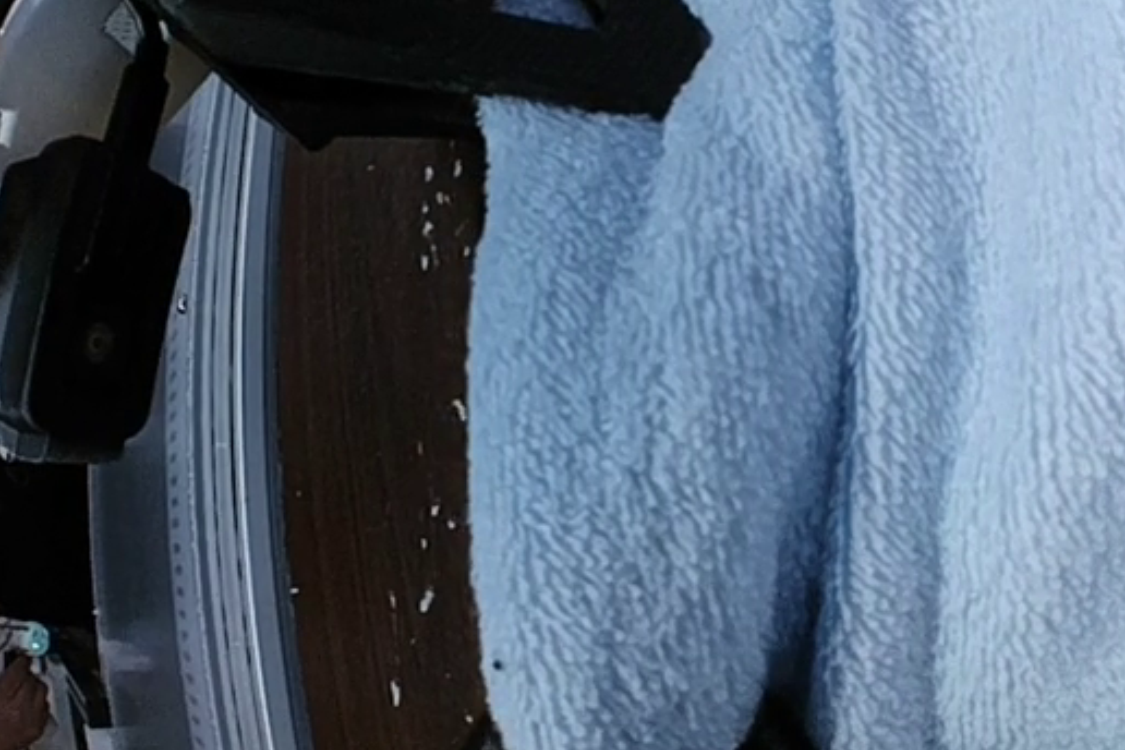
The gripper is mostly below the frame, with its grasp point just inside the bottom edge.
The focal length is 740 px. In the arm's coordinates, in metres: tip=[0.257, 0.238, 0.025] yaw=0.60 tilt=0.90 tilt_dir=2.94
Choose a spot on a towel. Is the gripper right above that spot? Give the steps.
Towel: at (890, 363)
Spot straight below the gripper: (692, 709)
Offset right in the picture ≈ 0.036 m
Offset up in the picture ≈ 0.048 m
Picture right, in the arm's axes = (cos(yaw), sin(yaw)) = (cos(0.60), sin(0.60)) = (0.825, 0.565)
Picture up, in the arm's axes = (-sin(yaw), cos(yaw)) = (-0.565, 0.825)
Move = offset right × picture right + offset up × picture up = 0.036 × (0.825, 0.565) + 0.048 × (-0.565, 0.825) = (0.003, 0.060) m
Target = tip + move = (0.257, 0.238) + (0.003, 0.060) = (0.260, 0.298) m
Length of the move = √(0.003² + 0.060²) = 0.060 m
Lined up (within 0.02 m)? 0.060 ≥ 0.02, so no
